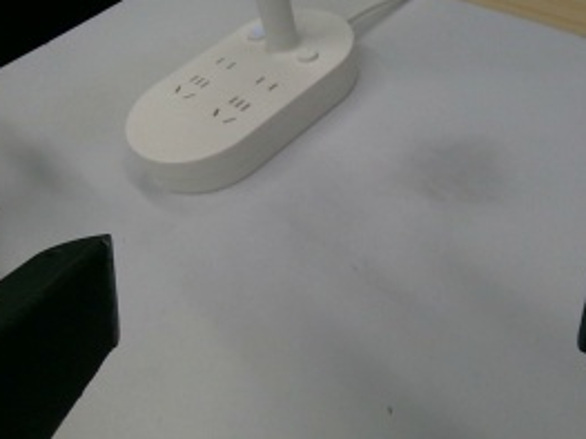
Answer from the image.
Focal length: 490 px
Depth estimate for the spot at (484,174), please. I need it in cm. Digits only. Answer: 27.6
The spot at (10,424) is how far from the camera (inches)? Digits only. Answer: 2.5
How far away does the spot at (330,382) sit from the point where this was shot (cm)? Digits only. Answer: 22.1
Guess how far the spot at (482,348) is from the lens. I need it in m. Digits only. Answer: 0.216
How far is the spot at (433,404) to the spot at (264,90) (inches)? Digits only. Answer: 8.3
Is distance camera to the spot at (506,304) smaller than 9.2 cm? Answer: no
